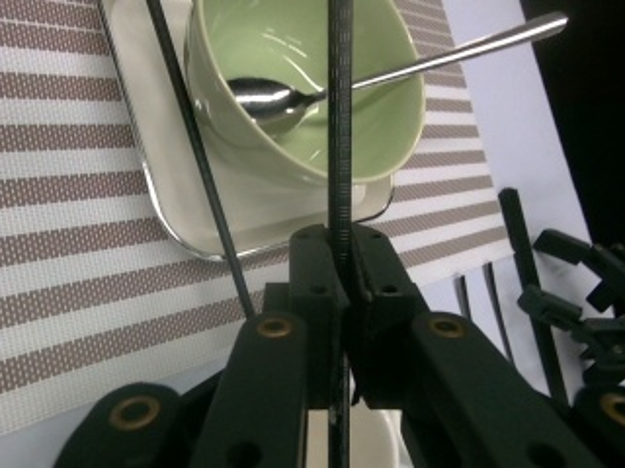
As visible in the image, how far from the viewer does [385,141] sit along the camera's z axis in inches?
8.65

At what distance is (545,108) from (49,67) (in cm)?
47.4

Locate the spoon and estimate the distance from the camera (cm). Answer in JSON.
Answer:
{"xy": [440, 59], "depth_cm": 22.0}

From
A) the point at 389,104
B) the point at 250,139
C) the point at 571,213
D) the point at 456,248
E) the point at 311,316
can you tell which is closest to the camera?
the point at 311,316

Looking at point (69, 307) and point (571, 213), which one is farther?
point (571, 213)

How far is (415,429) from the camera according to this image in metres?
0.076

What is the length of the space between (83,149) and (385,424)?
6.66 inches

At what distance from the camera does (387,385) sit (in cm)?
8.2

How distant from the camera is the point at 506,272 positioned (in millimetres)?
360

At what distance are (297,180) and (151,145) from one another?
73 mm

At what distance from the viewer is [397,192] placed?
0.973 feet

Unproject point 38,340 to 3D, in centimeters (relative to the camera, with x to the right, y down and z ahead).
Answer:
(-10.5, 4.1, 15.7)

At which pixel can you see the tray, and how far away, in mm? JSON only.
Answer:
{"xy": [165, 184], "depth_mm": 196}

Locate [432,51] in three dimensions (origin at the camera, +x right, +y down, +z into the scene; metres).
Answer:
(0.100, -0.153, 0.357)

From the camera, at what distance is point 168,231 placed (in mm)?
175

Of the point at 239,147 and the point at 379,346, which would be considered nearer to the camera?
the point at 379,346

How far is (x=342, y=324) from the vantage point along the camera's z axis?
0.282 ft

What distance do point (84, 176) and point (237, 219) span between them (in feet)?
0.237

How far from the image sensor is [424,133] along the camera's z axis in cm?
32.9

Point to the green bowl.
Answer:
[301,88]
